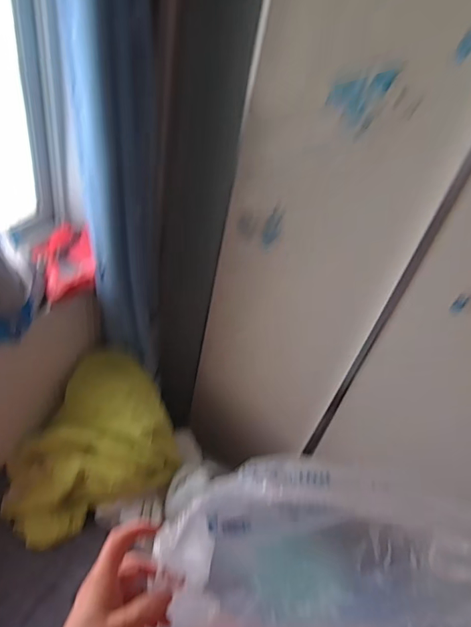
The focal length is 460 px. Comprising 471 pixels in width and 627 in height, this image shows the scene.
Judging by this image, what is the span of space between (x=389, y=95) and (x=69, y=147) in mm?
902

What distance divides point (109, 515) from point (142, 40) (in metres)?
1.221

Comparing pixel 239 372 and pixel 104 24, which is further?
pixel 239 372

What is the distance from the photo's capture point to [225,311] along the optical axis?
163.1 centimetres

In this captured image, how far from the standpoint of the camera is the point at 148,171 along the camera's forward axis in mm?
1397

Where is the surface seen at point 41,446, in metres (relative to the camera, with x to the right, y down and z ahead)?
(-0.655, 0.449, 1.384)

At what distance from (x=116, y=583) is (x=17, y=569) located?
1114mm

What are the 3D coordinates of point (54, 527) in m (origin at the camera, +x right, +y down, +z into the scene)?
(-0.563, 0.666, 1.232)

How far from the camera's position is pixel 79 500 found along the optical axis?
1.260 m

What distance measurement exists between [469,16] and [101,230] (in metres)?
1.874

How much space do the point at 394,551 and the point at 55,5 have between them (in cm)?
134.8

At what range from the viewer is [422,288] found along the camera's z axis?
133.7cm

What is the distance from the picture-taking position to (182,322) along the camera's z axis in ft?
6.822

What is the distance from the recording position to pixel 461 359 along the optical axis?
1.373 meters

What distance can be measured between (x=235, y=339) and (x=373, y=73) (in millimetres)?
800

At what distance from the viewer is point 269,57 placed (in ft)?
5.628

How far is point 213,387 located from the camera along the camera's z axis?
68.94 inches

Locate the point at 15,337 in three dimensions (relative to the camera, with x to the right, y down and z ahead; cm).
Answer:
(-59.3, 7.1, 115.0)

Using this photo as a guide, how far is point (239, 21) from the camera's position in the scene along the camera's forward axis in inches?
57.32
